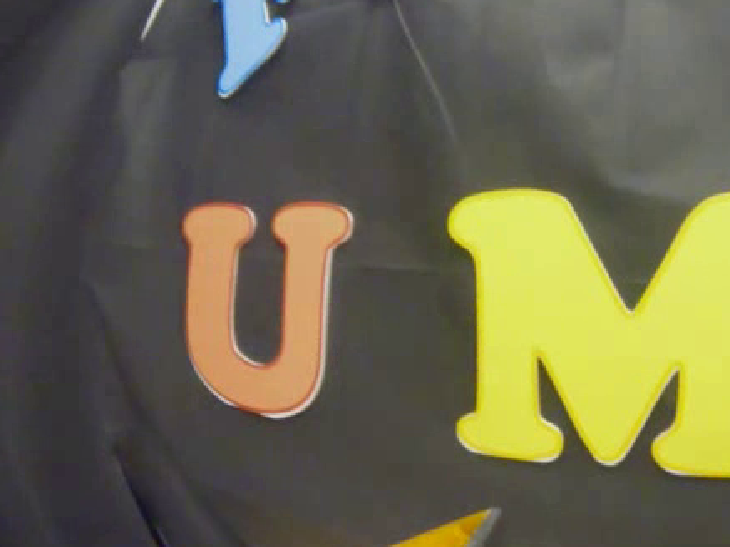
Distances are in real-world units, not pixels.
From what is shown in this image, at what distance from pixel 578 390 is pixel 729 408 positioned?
139 millimetres

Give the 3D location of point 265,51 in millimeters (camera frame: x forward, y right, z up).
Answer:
(713, -184, 343)

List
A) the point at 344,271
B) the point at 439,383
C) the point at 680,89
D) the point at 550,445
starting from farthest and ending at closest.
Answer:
the point at 344,271
the point at 439,383
the point at 550,445
the point at 680,89

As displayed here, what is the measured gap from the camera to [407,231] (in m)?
0.556

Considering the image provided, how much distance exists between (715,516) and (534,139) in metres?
0.445

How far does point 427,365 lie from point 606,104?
0.338m

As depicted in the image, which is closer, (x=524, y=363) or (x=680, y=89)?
(x=680, y=89)

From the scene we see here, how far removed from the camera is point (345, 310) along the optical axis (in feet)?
1.976

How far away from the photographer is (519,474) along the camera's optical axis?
49.1 centimetres

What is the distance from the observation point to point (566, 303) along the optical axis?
1.482 feet

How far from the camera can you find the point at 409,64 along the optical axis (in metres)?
0.563

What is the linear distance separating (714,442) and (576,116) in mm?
365

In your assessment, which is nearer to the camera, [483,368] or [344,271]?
[483,368]

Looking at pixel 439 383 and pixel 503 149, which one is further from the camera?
pixel 439 383

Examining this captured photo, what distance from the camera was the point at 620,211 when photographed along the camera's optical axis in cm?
42.1

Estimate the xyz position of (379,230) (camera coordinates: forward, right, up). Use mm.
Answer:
(578, 15, 51)

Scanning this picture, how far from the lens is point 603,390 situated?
434 mm

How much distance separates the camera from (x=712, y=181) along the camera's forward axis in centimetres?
37.1

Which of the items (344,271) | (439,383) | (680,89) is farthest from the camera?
(344,271)

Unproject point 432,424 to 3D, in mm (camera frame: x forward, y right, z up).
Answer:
(545, 62, -176)

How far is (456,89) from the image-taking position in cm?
52.5

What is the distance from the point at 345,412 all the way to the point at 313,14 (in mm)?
568

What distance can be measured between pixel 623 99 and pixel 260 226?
1.528 ft
